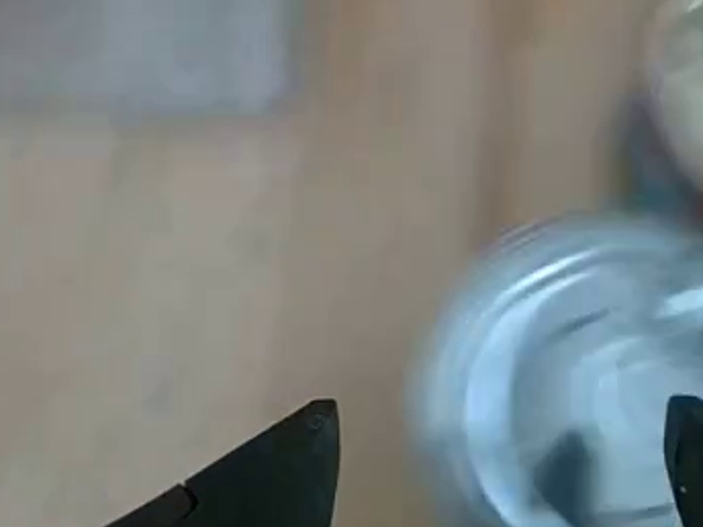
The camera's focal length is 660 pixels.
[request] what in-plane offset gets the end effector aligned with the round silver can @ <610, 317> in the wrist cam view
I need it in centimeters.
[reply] 2.6 cm right, 0.4 cm up
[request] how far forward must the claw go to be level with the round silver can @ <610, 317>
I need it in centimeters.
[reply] 3.8 cm
